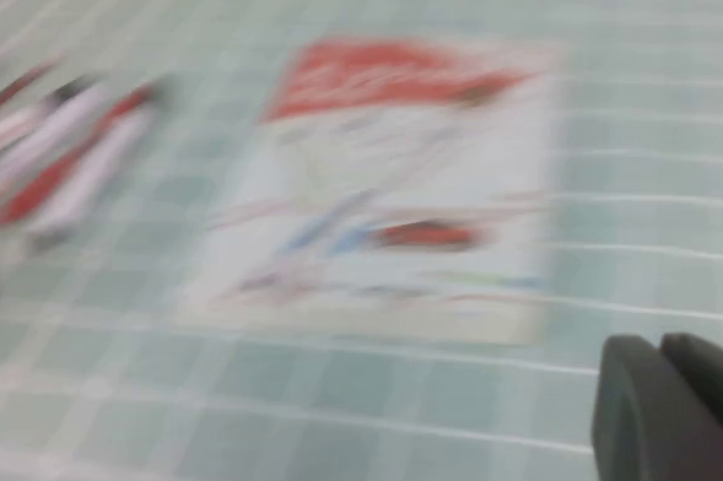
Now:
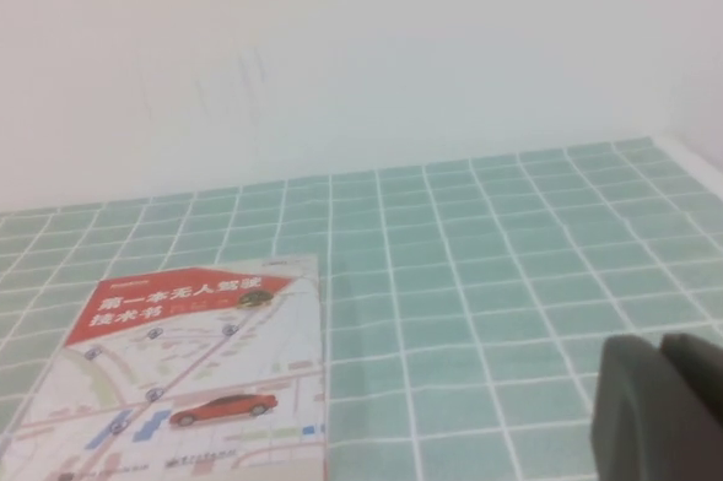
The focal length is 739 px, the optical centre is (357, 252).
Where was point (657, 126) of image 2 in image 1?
out of view
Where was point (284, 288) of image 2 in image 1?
[509, 90]
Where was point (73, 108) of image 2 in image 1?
out of view
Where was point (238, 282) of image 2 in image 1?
[456, 72]
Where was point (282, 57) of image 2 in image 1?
out of view
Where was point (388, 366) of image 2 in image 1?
[623, 213]
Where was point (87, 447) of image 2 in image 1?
[288, 247]
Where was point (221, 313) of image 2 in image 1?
[434, 110]
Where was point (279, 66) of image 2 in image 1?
out of view
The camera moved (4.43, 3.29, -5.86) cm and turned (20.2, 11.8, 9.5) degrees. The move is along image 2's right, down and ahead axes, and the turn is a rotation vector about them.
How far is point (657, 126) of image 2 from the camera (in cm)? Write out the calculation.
Match in image 1: out of view, so can't triangulate
Depth by eye ≈ 74.7 cm
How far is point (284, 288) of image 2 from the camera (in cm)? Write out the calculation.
Match in image 1: (509, 90)
Lens distortion: small
Corrected for the turn = (509, 90) rotated by (-20.2, -11.8, -9.5) degrees = (346, 344)
Parallax in x = 346 - 284 = 62 px
Pixels from centre = 346 - 357 = -11 px
Depth = (focal length * move right - pixels from centre * move ahead) / parallax = (739 * 4.43 - (-11) * (-5.86)) / 62 = (3273.77 - 64.46) / 62 = 3209.31 / 62 = 51.8 cm
